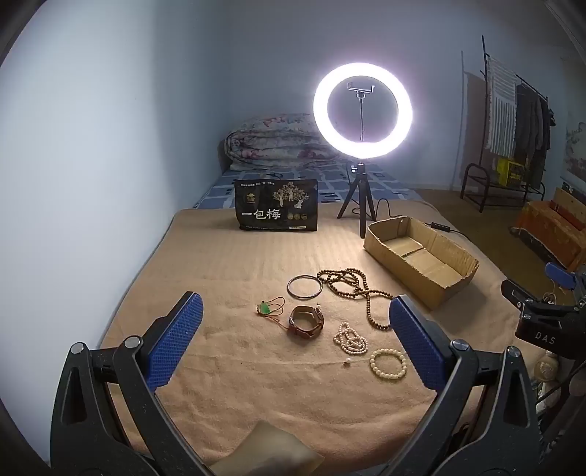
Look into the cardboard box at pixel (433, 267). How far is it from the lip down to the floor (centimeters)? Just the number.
5.7
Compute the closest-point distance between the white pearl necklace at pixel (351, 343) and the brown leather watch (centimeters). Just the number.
2.4
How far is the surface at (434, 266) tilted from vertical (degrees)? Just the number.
86
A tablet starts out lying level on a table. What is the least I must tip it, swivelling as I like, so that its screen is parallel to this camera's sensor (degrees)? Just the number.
58
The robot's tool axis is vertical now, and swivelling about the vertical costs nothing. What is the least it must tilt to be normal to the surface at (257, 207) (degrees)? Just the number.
77
